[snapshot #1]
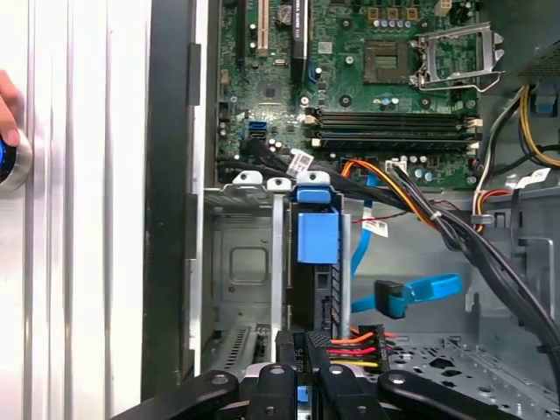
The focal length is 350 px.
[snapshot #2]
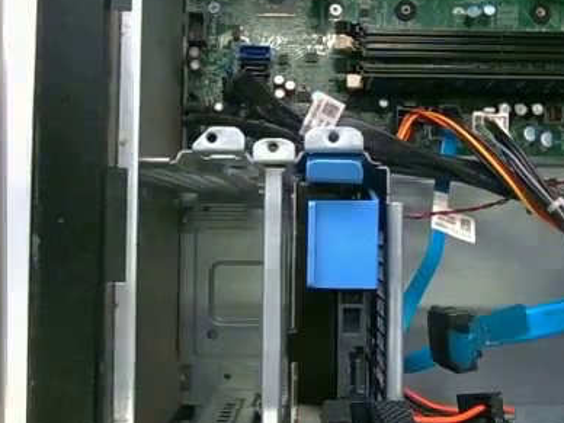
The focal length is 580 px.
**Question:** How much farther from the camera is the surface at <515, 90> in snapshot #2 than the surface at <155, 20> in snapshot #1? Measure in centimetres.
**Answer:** 12.6 cm

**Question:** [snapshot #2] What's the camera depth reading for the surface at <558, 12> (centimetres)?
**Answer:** 30.7 cm

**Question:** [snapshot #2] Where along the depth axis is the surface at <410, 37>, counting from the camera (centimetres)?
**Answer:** 30.4 cm

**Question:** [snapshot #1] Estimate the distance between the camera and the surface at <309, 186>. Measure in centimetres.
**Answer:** 18.2 cm

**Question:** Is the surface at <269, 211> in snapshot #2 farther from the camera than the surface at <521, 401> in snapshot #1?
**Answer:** No

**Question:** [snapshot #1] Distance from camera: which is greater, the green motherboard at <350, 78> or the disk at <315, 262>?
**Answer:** The green motherboard

